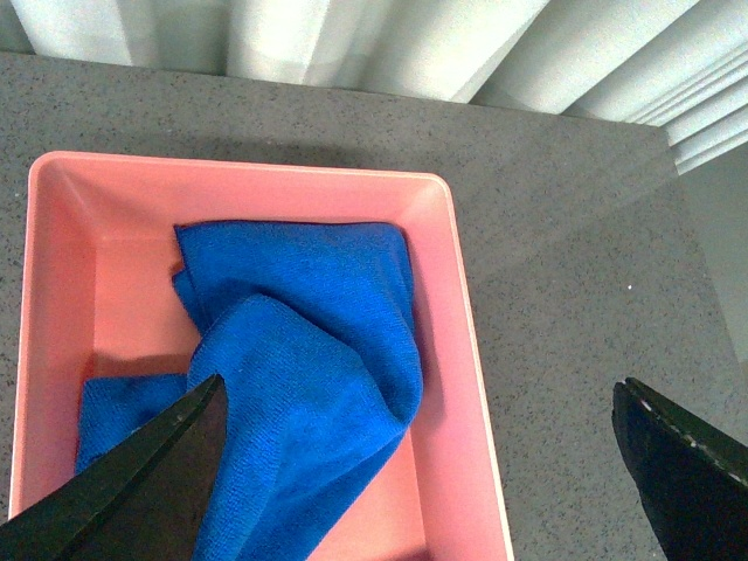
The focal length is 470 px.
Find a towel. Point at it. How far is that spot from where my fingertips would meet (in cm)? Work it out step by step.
Where the fingertips would meet: at (411, 390), depth: about 10.0 cm
Towel: at (305, 352), depth: about 28.7 cm
Ahead = object depth - fingertip depth = 28.7 - 10.0 = 18.7 cm
Right of the fingertips: about -5.0 cm
Down from the fingertips: about 1.8 cm
Straight-line distance = sqrt(ahead^2 + right^2 + down^2) = sqrt(18.7^2 + (-5.0)^2 + 1.8^2) = 19.4 cm
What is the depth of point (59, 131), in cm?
34.9
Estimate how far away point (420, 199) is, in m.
0.347
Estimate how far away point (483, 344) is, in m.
0.419
